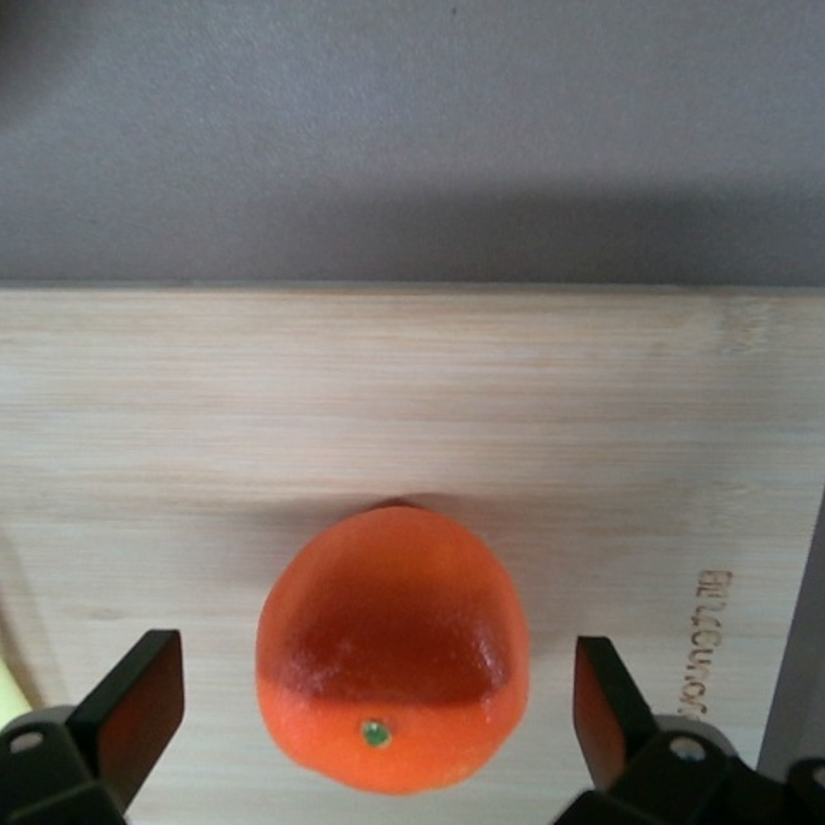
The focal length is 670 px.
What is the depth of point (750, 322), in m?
0.177
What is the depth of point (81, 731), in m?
0.113
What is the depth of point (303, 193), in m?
0.182
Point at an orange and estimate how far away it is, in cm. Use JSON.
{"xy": [391, 645], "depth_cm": 15.8}
